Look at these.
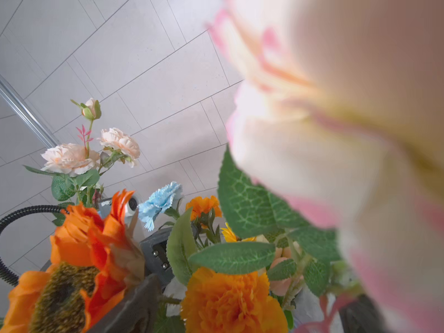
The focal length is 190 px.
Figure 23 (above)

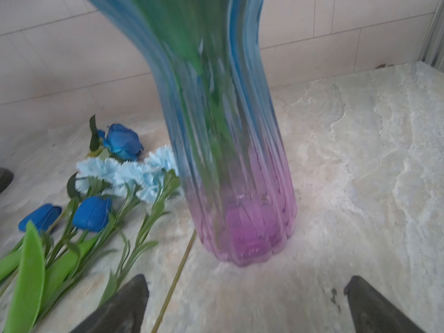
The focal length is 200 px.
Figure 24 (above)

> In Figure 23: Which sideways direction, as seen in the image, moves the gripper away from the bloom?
Right
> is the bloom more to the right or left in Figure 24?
Left
